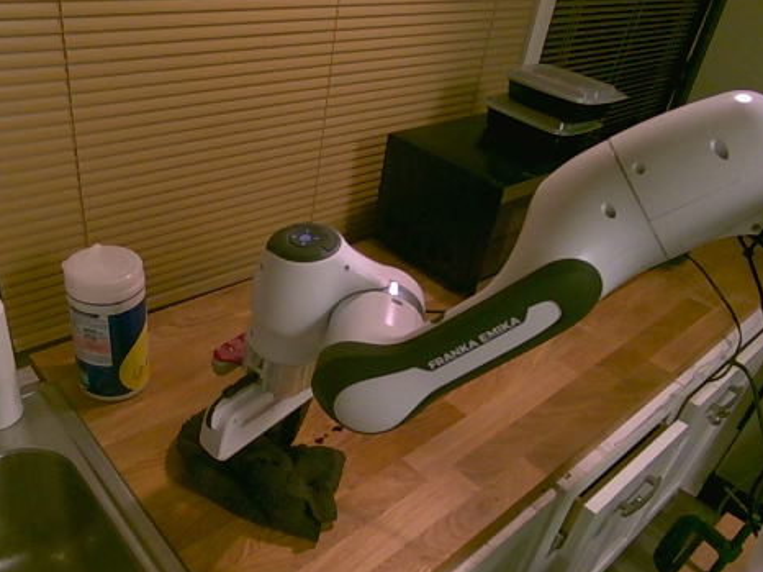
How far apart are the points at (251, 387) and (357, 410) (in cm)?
16.5
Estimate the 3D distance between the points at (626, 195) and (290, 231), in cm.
29.1
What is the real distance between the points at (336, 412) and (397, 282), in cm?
14.7
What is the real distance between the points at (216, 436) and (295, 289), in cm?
19.4
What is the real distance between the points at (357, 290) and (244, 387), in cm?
16.0
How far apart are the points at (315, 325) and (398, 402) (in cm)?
12.3
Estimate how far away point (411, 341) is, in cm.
55.0
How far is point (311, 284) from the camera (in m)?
0.611
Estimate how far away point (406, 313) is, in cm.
61.7
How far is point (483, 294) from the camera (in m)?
0.532
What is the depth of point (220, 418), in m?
0.685
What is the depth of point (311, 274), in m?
0.606
